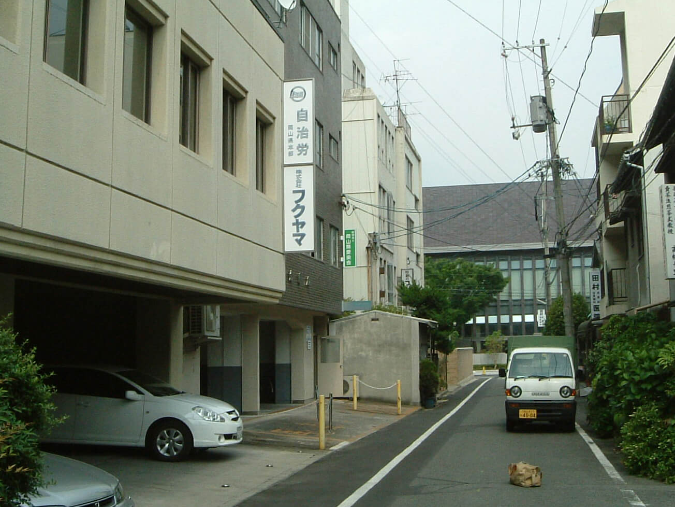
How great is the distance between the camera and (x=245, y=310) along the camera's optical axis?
2095cm

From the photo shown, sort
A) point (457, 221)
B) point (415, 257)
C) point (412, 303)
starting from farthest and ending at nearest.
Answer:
point (457, 221) > point (415, 257) > point (412, 303)

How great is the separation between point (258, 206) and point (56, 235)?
22.9 ft

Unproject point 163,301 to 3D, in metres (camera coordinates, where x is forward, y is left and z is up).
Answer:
(15.92, 3.57, -1.00)

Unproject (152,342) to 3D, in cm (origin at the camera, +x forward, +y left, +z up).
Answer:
(1603, 383, -185)

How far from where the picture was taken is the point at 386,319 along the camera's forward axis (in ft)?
96.1

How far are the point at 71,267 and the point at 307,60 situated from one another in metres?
16.4

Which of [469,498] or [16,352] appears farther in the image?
[469,498]

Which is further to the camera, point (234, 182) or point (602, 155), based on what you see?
point (602, 155)

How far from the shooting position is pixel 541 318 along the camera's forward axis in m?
62.8

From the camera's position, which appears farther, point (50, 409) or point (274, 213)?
point (274, 213)

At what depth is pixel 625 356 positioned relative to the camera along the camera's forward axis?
13.3 m

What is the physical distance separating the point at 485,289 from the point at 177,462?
5223 centimetres

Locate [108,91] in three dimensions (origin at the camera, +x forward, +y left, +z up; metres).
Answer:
(9.63, 2.85, 2.02)

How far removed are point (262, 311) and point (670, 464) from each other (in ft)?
42.8

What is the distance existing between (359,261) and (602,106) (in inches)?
530

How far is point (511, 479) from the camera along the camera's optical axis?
10.6 metres

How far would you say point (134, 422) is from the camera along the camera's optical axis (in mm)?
12816

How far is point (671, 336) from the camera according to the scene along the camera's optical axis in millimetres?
15368

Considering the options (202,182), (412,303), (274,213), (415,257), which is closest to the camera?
(202,182)

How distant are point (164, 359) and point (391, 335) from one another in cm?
1424

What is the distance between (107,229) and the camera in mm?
9434

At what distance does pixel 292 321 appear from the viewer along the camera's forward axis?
24885 mm
